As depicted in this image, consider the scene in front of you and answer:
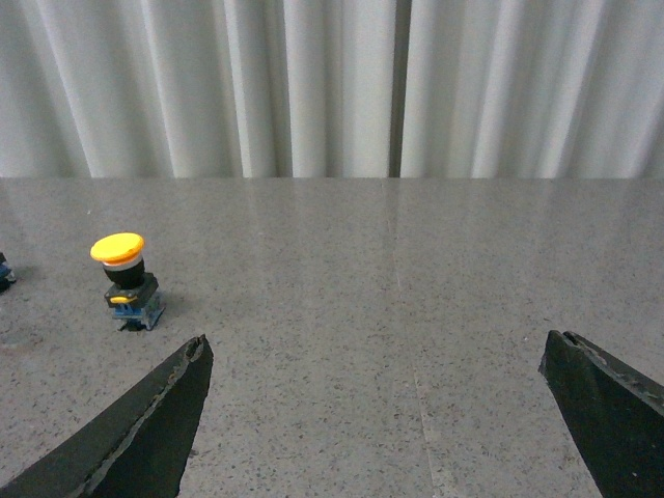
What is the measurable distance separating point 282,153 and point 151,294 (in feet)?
1.361

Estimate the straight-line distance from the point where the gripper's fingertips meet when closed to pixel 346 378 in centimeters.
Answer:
21.5

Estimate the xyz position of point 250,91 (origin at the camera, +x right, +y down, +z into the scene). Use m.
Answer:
(-0.125, -0.248, 0.630)

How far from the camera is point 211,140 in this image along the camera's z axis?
69.3cm

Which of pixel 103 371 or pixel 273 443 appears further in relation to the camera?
pixel 103 371

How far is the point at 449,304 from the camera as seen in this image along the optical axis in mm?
381

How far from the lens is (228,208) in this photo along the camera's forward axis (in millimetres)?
571

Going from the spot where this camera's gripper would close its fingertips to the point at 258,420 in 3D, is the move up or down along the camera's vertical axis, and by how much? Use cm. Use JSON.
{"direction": "down", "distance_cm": 8.8}

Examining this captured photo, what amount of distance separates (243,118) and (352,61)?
18.9 centimetres

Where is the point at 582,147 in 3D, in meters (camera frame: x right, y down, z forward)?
(0.419, -0.178, 0.686)

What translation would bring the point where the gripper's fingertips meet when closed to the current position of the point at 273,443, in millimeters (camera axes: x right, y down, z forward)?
(-45, 96, 156)

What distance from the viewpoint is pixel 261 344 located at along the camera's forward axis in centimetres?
33.3

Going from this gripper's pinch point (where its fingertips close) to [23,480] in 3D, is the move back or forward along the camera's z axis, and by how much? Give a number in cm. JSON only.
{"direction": "back", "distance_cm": 4.2}

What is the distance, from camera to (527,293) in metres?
0.398

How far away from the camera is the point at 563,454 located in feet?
0.823

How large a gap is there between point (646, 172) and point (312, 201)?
570 millimetres

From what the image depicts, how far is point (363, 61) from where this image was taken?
24.28 inches

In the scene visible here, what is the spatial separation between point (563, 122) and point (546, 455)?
0.564 m

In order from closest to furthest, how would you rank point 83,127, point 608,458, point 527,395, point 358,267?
point 608,458
point 527,395
point 358,267
point 83,127

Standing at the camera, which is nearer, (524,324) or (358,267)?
(524,324)

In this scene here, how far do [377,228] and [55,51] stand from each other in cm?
53.7

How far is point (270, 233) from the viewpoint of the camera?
502 millimetres

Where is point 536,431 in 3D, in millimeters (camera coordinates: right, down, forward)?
(132, 115, 265)

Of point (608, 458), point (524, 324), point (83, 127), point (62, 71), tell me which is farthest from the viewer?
point (83, 127)

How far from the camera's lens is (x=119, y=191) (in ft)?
2.047

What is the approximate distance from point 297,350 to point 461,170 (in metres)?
0.508

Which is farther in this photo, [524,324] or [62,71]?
[62,71]
